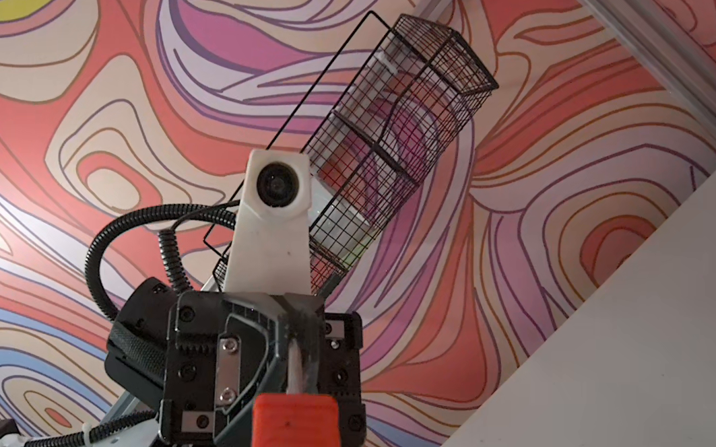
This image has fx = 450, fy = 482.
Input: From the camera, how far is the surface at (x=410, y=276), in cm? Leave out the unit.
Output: 66.9
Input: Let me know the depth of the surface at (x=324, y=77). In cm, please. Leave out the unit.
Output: 62.5
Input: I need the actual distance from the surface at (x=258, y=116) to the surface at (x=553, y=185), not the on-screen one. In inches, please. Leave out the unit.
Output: 16.1
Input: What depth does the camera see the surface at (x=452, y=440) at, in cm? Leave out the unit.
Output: 60.6
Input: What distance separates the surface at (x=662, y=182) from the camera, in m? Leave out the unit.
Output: 0.668
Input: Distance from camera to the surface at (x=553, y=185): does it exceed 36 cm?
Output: yes
